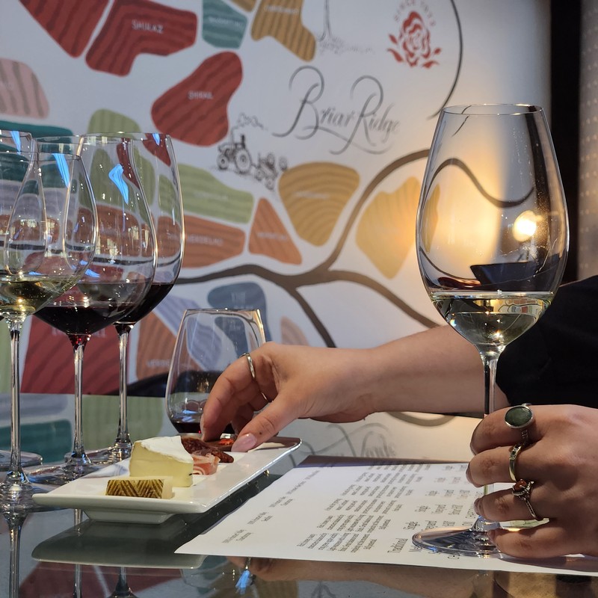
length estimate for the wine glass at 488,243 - 23.8 cm
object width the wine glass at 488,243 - 7.9 cm
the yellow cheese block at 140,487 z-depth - 67.7 cm
